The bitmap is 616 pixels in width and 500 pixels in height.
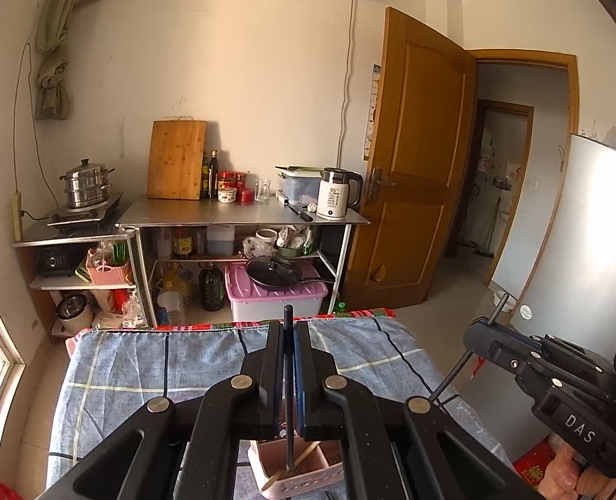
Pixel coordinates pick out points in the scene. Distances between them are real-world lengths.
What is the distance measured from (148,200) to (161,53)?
86.2 centimetres

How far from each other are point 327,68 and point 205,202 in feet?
3.551

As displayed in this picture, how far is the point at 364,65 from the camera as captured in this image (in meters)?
1.406

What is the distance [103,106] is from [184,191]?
0.742 m

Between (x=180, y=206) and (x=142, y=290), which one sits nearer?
(x=142, y=290)

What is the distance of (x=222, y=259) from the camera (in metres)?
1.475

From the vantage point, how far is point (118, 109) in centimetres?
105.9

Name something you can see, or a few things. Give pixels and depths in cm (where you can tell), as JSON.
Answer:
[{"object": "blue checked tablecloth", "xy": [127, 373], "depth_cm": 38.1}, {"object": "pink slotted plastic utensil basket", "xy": [293, 475]}]

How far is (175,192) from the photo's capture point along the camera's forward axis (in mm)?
1314

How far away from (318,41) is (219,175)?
102.5 centimetres

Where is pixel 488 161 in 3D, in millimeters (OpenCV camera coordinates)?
(2419, -1189, 2841)

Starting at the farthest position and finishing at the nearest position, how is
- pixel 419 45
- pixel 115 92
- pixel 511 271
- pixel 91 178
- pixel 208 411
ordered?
1. pixel 511 271
2. pixel 419 45
3. pixel 115 92
4. pixel 91 178
5. pixel 208 411

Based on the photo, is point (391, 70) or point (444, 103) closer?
point (391, 70)

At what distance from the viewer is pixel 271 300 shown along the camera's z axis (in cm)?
132.4

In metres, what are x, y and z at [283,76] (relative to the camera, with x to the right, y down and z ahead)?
(-0.121, -1.002, 1.309)

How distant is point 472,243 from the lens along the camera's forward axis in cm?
320.7

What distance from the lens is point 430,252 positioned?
1795 mm

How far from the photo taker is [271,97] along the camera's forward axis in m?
1.344
